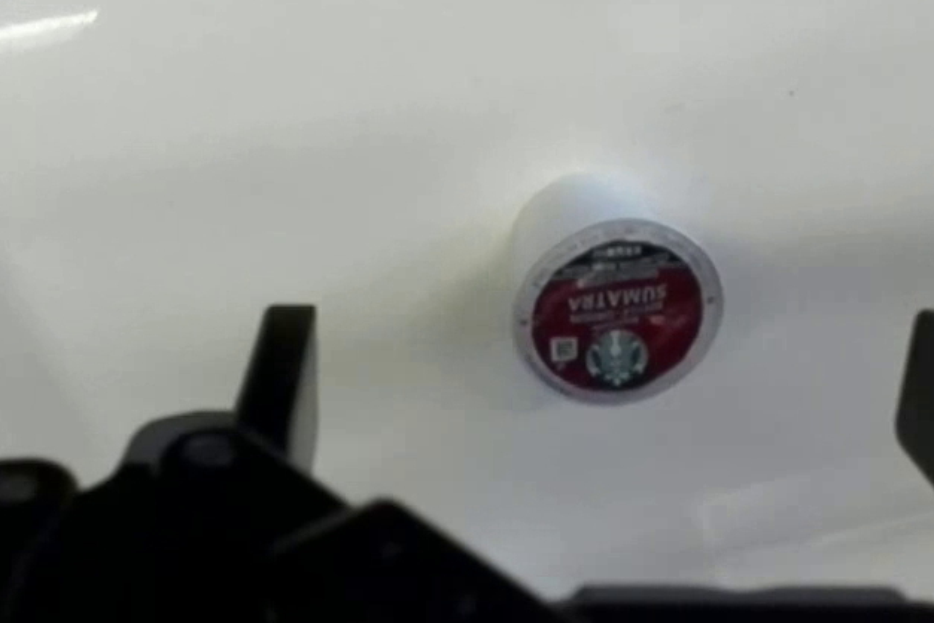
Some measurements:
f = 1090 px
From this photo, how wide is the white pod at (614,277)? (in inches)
2.2 in, roughly.

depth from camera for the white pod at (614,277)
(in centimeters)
About 25.9 cm.

